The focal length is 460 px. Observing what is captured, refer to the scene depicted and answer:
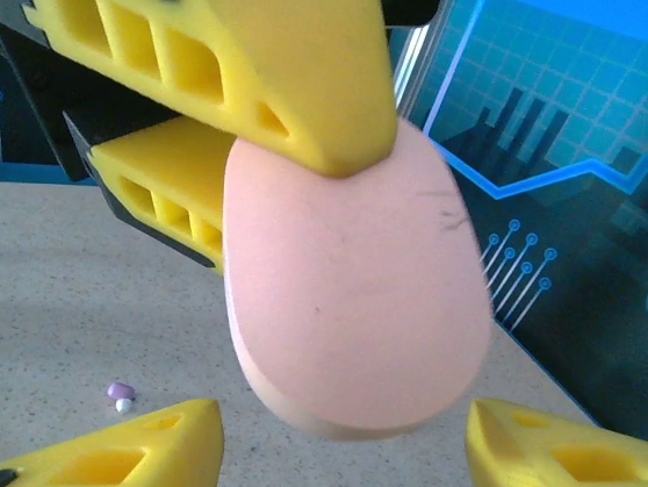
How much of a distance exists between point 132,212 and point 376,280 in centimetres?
7.9

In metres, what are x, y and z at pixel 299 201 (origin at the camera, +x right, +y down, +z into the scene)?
(-0.004, -0.006, 0.071)

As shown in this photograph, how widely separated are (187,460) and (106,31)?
7.2cm

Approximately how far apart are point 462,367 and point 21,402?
41.9cm

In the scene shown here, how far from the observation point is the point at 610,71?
0.57 meters

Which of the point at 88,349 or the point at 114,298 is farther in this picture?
the point at 114,298

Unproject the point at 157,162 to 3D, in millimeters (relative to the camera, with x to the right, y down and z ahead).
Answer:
(-39, -19, 107)

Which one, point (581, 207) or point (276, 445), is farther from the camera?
point (581, 207)

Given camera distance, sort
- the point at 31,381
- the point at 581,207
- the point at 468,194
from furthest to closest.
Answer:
the point at 468,194
the point at 581,207
the point at 31,381

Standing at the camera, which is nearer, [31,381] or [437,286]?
[437,286]

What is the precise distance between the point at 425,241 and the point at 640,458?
0.04 m

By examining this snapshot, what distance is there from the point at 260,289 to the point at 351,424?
0.073 ft

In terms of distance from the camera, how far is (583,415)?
0.56 meters

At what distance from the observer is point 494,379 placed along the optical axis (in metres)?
0.56

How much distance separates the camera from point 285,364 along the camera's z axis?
61 mm

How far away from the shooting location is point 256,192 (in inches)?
2.81

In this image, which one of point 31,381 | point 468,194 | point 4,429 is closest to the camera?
point 4,429

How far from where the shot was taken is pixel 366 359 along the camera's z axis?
0.206 ft

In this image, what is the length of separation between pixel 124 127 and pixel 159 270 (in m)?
0.47

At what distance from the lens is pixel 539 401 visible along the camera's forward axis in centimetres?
55.5

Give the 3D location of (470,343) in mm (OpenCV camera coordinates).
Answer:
(22, 15, 67)

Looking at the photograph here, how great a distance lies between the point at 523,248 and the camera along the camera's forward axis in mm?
672

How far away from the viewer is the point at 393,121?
7.5cm
